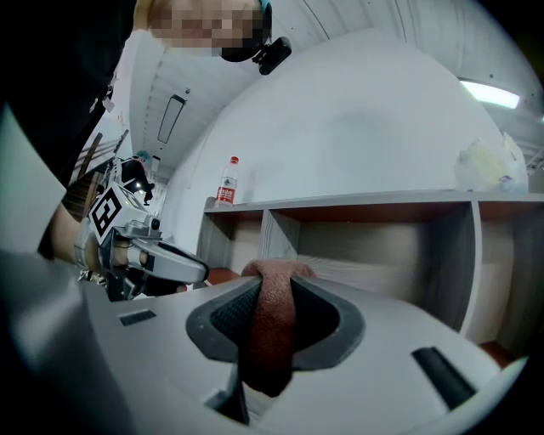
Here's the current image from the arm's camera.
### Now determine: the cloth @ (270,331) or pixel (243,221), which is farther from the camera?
The more distant is pixel (243,221).

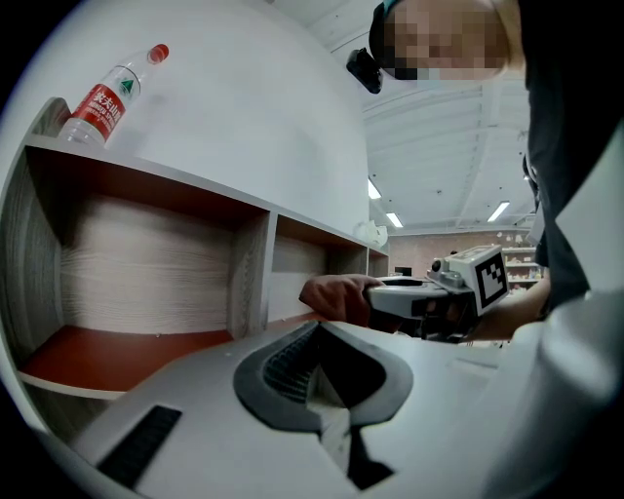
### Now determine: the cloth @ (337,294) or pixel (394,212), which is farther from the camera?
The more distant is pixel (394,212).

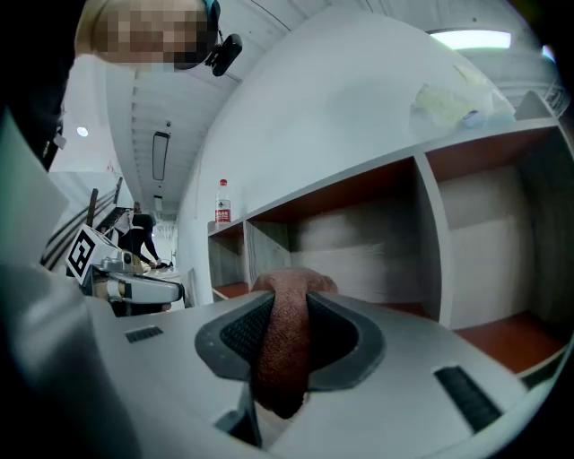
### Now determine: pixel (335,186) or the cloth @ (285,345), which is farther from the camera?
The more distant is pixel (335,186).

